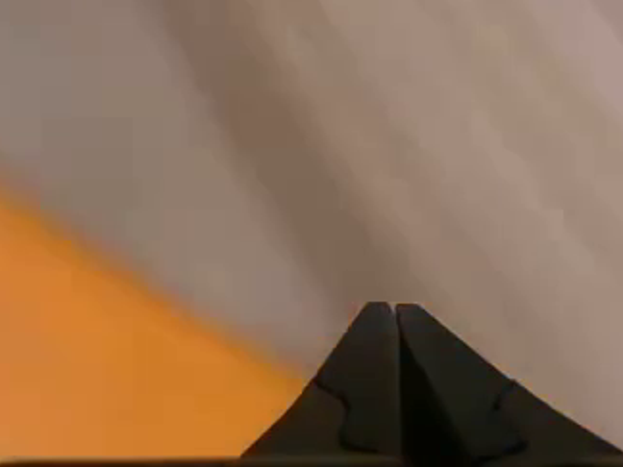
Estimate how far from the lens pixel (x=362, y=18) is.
22.0 cm.
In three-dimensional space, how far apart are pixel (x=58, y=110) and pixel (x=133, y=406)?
10.3 cm.
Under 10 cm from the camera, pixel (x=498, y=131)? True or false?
False.
